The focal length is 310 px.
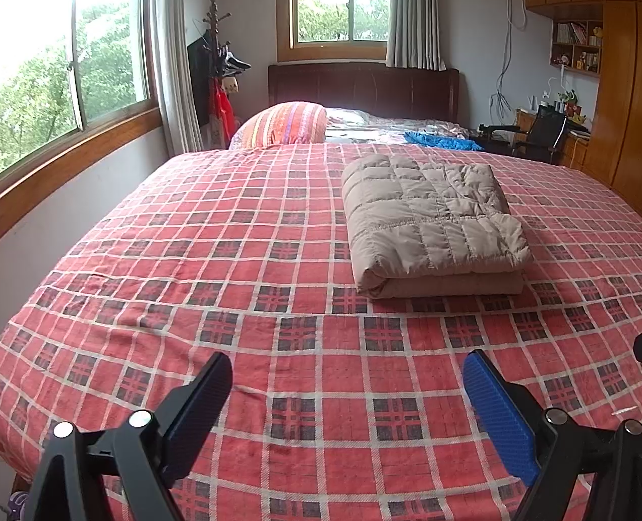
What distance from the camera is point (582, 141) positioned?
5.275 feet

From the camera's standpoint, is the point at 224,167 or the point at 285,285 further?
the point at 224,167

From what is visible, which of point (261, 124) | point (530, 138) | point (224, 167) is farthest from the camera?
point (530, 138)

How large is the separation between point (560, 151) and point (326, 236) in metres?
2.55

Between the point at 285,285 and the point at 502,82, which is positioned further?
the point at 502,82

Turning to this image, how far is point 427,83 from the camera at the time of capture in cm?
248.5

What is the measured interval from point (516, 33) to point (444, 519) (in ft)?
12.17

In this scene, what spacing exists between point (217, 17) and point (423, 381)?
9.370 ft

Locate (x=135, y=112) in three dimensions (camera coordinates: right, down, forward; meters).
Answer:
(-1.262, -0.990, 1.638)

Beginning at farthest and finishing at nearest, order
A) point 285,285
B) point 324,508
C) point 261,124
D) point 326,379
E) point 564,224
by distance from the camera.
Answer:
point 261,124
point 564,224
point 285,285
point 326,379
point 324,508

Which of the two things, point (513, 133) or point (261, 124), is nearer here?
point (261, 124)

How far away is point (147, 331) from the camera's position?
35.5cm

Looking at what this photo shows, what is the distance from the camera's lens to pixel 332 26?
7.918 ft

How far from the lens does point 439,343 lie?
1.044ft

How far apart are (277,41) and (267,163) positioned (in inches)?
99.43

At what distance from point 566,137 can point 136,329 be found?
2.88 m

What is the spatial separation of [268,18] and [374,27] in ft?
3.44

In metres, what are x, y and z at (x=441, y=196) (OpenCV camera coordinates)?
(0.167, -0.091, 0.406)

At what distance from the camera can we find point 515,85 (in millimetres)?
2405

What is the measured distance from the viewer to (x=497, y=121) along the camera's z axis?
2.67 metres

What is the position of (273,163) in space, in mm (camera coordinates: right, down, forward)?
(-134, -265, 817)

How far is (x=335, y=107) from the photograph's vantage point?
8.937 feet

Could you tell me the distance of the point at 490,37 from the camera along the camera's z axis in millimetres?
2165
